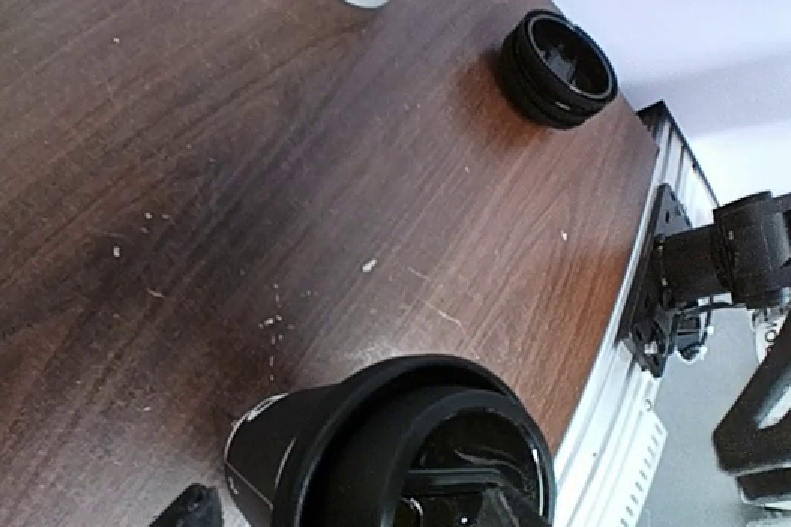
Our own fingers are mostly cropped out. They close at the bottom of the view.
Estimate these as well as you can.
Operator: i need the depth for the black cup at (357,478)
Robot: The black cup at (357,478) sits about 10.6 centimetres away.
